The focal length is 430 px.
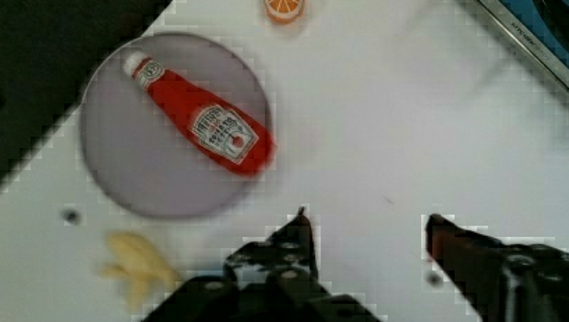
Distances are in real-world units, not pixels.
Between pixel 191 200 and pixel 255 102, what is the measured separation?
0.15 metres

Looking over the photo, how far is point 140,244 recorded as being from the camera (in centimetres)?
54.8

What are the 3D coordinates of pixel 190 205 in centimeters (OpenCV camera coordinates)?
(-11.7, 5.6, 53.8)

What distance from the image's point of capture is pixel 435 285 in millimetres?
545

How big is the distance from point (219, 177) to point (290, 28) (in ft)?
0.69

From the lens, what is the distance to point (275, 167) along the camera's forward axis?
0.55 meters

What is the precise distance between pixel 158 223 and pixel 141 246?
3.5 centimetres

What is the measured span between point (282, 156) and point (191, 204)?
128mm

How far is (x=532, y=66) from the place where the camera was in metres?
0.55

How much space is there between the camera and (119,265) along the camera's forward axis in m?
0.55

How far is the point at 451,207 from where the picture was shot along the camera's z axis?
546 mm

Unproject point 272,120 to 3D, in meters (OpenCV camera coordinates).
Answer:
(-0.015, -0.052, 0.547)

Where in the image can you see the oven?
(522, 29)

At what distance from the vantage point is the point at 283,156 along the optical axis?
1.793 feet

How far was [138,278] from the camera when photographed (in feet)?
1.79
